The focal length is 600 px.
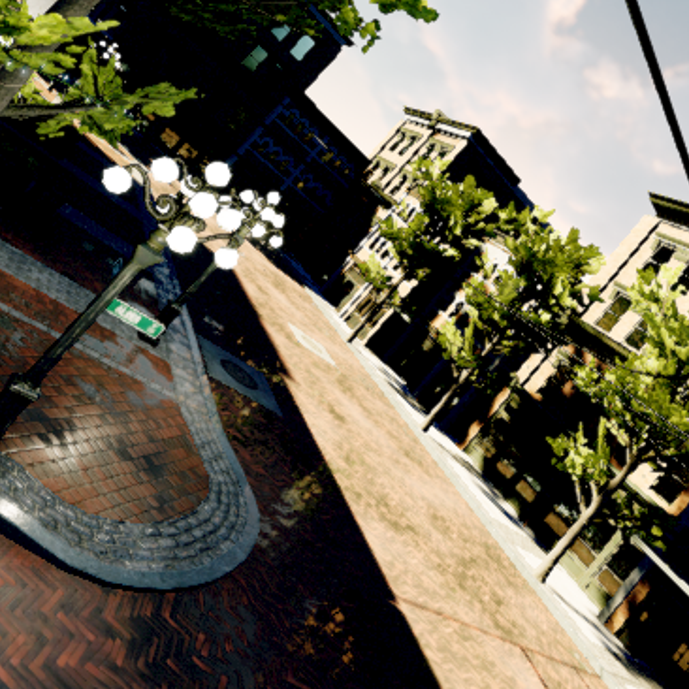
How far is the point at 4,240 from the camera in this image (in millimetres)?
11670

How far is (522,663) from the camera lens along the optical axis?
12.3 metres

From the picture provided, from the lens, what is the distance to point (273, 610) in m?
8.26

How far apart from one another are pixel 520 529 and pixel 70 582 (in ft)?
61.5

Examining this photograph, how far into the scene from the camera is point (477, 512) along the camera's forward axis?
20.1m

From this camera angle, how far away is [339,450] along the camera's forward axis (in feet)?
50.8

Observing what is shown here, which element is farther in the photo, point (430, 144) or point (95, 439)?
point (430, 144)

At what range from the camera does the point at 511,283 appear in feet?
74.6

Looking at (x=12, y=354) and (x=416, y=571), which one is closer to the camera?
(x=12, y=354)

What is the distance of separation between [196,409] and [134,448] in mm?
2316

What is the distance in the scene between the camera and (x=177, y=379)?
38.6 feet

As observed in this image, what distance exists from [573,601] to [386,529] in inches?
366

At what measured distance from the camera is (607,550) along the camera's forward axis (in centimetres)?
2059

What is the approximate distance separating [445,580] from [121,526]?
7851 mm

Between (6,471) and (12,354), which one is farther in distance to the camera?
(12,354)

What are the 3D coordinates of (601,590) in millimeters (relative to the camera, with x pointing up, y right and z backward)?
(-8211, 8755, -20194)

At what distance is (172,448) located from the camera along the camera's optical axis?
9.70 m

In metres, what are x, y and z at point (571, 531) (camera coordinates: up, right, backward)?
(-5.57, 6.90, -17.94)

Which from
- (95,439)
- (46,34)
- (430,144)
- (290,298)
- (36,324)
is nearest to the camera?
(46,34)

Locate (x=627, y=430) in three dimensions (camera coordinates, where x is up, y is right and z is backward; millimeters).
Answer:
(-2555, 8502, -17225)

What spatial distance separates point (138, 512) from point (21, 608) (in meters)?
2.13

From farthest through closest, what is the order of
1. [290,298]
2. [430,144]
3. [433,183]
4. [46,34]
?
1. [430,144]
2. [290,298]
3. [433,183]
4. [46,34]

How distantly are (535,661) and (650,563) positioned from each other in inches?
320
